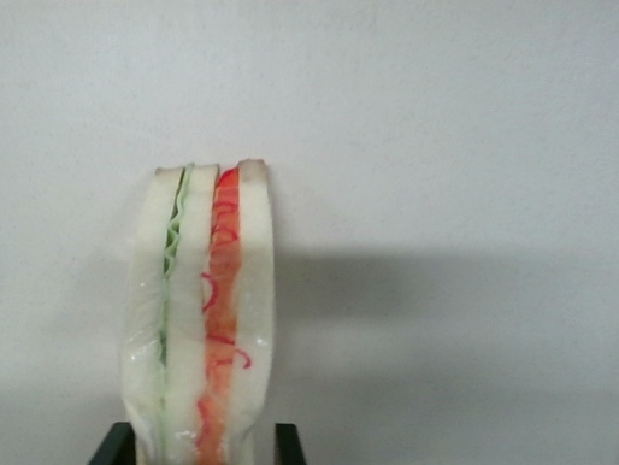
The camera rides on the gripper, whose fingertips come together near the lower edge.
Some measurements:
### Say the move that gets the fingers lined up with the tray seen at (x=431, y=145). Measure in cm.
Go 9.0 cm to the right and 10.8 cm up.

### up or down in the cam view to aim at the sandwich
In the picture, up.

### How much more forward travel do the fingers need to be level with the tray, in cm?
Close to 4.5 cm.

